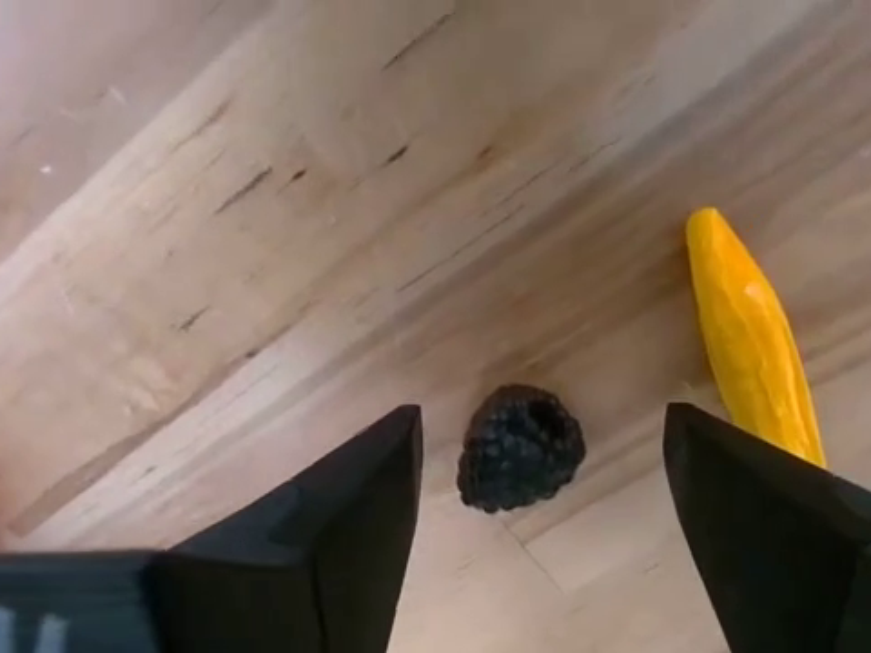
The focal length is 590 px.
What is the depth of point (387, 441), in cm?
8.7
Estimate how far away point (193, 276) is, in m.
0.121
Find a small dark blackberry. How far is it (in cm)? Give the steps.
Position in the image: (523, 456)
Edge pixels: (504, 508), (543, 391)
Apparent size = sqrt((543 - 504)^2 + (508 - 391)^2) = 123 px
True size ≈ 2.4 cm
Distance from the camera = focal length * true size / apparent size = 590 * 2.4 / 123 = 11.5 cm
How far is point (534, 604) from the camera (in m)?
0.142
